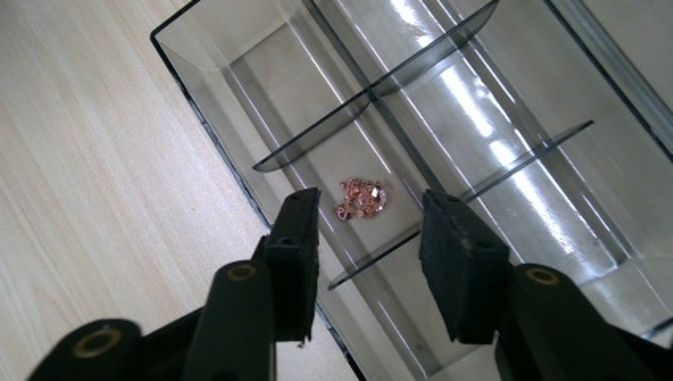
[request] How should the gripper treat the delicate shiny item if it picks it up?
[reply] It should close slowly and grip lightly so the item isn't crushed, snagged or pulled apart.
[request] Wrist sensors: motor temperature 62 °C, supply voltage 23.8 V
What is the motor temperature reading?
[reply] 62 °C
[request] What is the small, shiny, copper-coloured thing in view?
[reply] It looks like a bunched-up piece of jewellery, such as a thin chain with a clear, sparkly stone.
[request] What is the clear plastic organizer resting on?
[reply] The clear organizer is resting on a light surface with a wood-grain look.
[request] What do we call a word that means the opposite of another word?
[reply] A word that means the opposite of another is called an antonym.
[request] Please report the distance between the lens and the box at (262, 88). [inches]
[reply] 6.8 inches
[request] how far is it the surface at (616, 226) to the box at (262, 88)
[inches]
[reply] 6.7 inches
